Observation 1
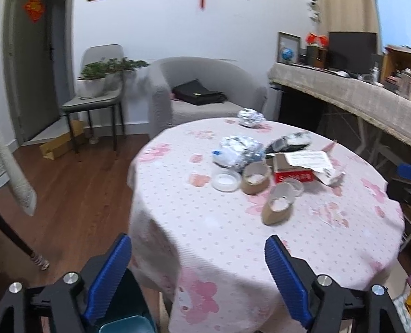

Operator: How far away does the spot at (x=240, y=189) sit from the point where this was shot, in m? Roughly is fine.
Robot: The range from the camera to the spot at (x=240, y=189) is 0.3 m.
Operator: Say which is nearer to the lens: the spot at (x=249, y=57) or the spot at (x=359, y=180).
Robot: Of the spot at (x=249, y=57) and the spot at (x=359, y=180), nearest the camera position is the spot at (x=359, y=180).
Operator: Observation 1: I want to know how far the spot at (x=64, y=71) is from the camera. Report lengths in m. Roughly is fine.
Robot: The camera depth at the spot at (x=64, y=71) is 2.3 m.
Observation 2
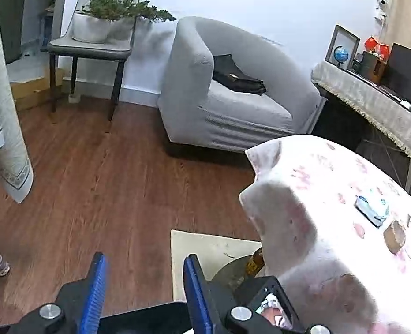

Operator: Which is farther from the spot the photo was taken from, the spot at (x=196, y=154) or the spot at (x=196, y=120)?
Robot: Ranking the spot at (x=196, y=154) and the spot at (x=196, y=120) by depth, the farther comes out as the spot at (x=196, y=154).
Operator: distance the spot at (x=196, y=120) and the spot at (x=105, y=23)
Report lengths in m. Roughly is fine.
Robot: The straight-line distance between the spot at (x=196, y=120) and the spot at (x=105, y=23) is 0.7 m.
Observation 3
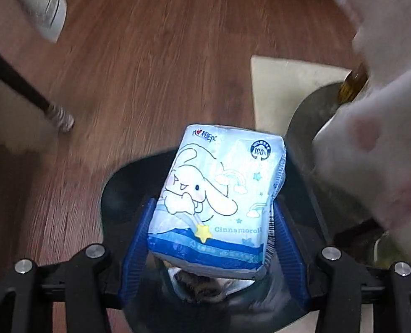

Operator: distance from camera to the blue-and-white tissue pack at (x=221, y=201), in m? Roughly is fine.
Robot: The blue-and-white tissue pack at (x=221, y=201) appears at a camera distance of 0.1 m.
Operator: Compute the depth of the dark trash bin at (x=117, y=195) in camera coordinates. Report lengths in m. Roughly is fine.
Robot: The dark trash bin at (x=117, y=195) sits 0.3 m from the camera.
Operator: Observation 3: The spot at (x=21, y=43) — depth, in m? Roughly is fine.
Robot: The distance from the camera to the spot at (x=21, y=43) comes out to 0.8 m.
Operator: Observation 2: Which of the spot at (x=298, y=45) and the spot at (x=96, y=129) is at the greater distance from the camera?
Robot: Depth comparison of the spot at (x=298, y=45) and the spot at (x=96, y=129): the farther is the spot at (x=298, y=45).
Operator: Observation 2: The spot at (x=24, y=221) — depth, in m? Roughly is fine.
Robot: The distance from the camera to the spot at (x=24, y=221) is 0.7 m.
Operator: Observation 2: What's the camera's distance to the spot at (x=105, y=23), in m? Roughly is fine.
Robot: Looking through the camera, the spot at (x=105, y=23) is about 1.1 m away.
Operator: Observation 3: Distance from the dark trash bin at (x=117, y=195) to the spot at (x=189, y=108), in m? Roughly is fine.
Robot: Measured point to point, the spot at (x=189, y=108) and the dark trash bin at (x=117, y=195) are 0.4 m apart.
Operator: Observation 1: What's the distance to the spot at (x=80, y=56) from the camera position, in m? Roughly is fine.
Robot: The z-distance from the camera to the spot at (x=80, y=56) is 1.4 m.
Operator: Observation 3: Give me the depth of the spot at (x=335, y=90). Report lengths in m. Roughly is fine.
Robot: The spot at (x=335, y=90) has a depth from the camera of 0.5 m.
